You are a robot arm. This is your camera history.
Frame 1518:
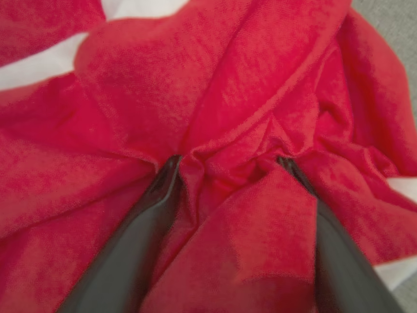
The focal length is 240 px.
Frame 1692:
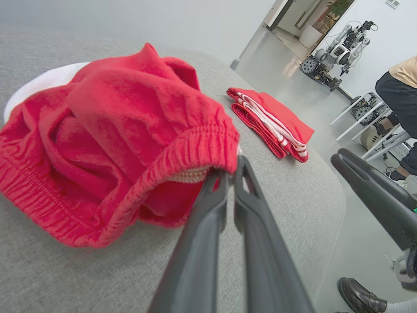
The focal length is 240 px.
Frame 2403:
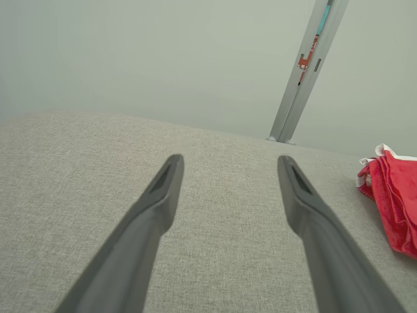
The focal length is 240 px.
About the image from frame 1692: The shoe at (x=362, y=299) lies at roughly 72 cm from the camera.
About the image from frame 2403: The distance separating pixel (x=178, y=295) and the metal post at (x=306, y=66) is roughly 65 cm.
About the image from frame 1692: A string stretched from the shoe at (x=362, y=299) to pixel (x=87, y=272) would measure 89 cm.
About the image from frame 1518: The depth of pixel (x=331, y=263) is 6 cm.
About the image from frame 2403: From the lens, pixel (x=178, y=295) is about 18 cm away.
